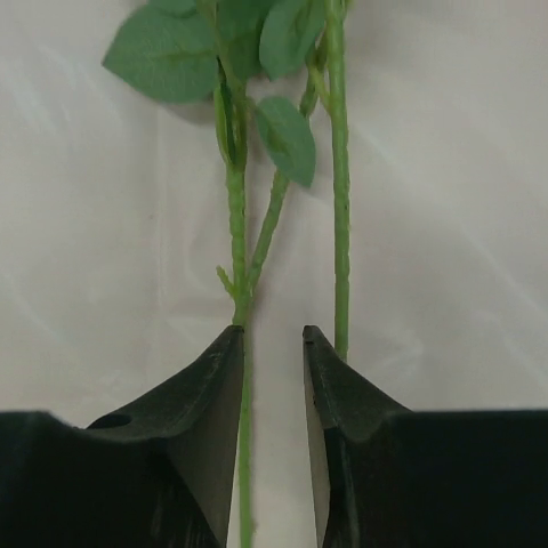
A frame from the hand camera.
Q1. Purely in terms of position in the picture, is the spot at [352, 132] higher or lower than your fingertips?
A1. Higher

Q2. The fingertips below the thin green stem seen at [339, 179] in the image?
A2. Yep

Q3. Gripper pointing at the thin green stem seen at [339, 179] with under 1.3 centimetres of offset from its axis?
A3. Nope

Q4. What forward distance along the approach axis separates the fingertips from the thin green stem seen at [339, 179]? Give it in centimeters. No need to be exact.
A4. 6 centimetres

